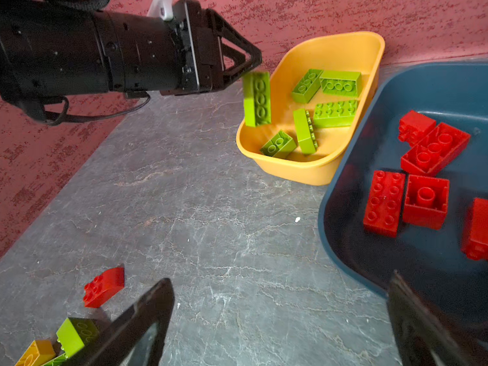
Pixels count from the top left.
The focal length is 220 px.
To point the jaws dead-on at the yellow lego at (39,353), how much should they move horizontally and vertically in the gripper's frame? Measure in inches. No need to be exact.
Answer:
12in to the left, 10in down
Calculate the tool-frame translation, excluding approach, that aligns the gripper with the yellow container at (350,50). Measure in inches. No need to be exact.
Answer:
5in to the right, 3in up
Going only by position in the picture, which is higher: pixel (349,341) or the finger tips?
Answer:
the finger tips
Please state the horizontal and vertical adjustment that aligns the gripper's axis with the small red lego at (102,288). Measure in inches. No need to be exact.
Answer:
10in to the left, 8in down
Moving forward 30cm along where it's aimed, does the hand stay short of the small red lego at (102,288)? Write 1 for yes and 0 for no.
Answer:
0
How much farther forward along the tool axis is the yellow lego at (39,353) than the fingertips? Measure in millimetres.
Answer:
96mm
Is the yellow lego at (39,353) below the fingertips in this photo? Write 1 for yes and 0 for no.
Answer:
1
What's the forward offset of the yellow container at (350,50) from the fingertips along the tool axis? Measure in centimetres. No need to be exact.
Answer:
34cm
